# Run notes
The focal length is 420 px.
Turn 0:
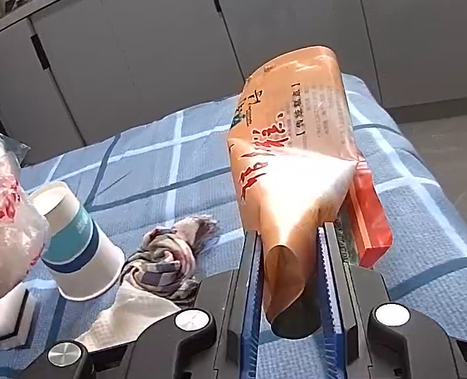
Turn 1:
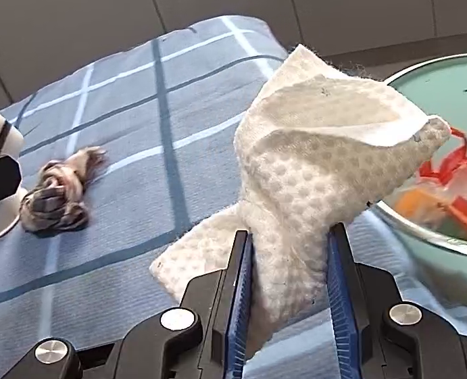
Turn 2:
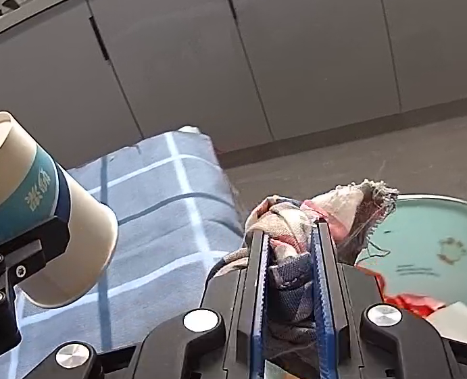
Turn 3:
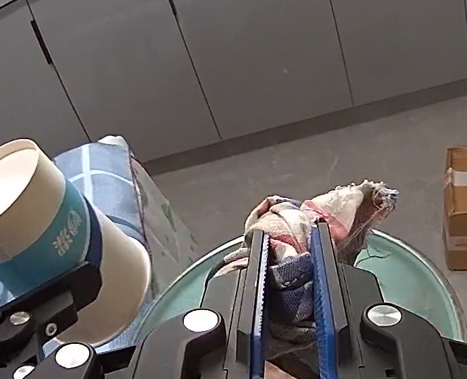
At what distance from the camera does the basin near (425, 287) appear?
9.6 in.
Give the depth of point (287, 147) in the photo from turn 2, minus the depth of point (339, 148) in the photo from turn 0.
47.6 in.
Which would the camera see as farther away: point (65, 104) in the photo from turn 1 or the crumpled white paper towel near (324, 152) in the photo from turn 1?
Point (65, 104) in the photo from turn 1.
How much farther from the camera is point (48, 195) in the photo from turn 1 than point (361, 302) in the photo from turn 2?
7.9 in.
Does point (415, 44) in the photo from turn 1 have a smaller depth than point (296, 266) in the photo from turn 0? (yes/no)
No.
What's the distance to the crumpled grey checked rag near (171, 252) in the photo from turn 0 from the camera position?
11.7 in.
